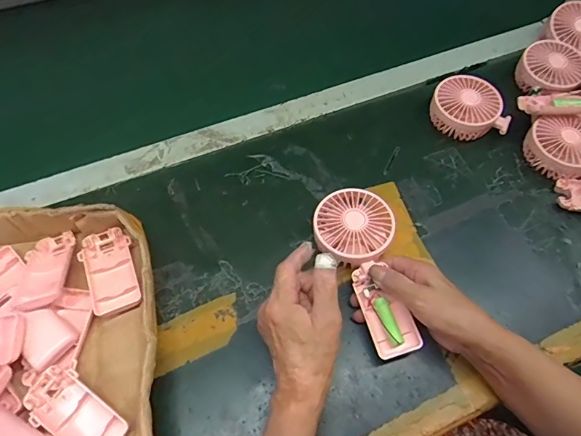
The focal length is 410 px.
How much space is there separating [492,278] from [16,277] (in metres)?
0.52

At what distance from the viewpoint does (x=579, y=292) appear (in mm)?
444

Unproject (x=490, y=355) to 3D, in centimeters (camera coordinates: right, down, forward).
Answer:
(18.0, 12.3, 35.8)

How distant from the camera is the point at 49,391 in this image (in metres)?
0.39

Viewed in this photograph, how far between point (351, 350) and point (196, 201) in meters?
0.25

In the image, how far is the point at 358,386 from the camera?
0.40m

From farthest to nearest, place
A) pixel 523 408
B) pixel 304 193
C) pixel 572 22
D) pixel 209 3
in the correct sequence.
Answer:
pixel 209 3 → pixel 572 22 → pixel 304 193 → pixel 523 408

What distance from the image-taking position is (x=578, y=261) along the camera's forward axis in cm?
46.0

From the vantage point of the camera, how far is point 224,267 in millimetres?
463

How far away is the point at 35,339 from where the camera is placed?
1.311 ft

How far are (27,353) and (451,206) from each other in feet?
1.57

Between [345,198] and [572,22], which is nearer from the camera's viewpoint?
[345,198]

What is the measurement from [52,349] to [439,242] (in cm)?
41.9

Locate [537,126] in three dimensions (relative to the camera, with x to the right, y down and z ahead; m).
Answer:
(0.314, -0.117, 0.504)

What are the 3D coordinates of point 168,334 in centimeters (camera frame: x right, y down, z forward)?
(-12.5, 12.0, 43.0)

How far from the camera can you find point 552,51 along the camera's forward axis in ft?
1.87

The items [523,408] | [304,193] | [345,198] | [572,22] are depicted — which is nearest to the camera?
[523,408]

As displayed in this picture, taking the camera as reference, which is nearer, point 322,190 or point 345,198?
point 345,198

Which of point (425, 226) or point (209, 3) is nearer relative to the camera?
point (425, 226)

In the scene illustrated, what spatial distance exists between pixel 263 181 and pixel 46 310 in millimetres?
269

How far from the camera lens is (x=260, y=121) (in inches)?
21.92

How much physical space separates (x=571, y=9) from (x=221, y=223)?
2.020 feet

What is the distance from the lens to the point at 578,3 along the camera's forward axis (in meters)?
0.60
